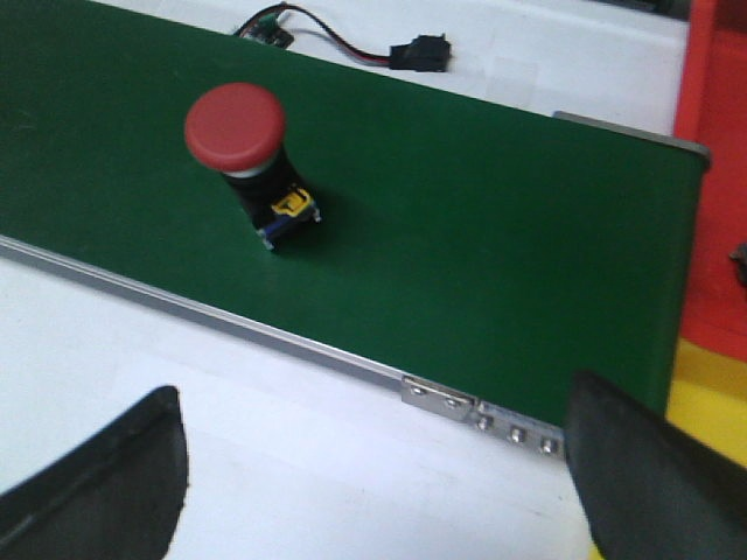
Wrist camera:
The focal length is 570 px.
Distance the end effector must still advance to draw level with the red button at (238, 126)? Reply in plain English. About 125 mm along the axis.
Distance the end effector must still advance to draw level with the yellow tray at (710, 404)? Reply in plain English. About 164 mm along the axis.
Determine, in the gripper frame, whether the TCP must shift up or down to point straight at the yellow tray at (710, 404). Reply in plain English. You'd move down.
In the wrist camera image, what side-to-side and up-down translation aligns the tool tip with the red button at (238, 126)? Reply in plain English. That's 54 mm left and 44 mm up.
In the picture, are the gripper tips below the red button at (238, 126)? Yes.
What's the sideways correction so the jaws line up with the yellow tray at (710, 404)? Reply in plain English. I'd say 175 mm right.
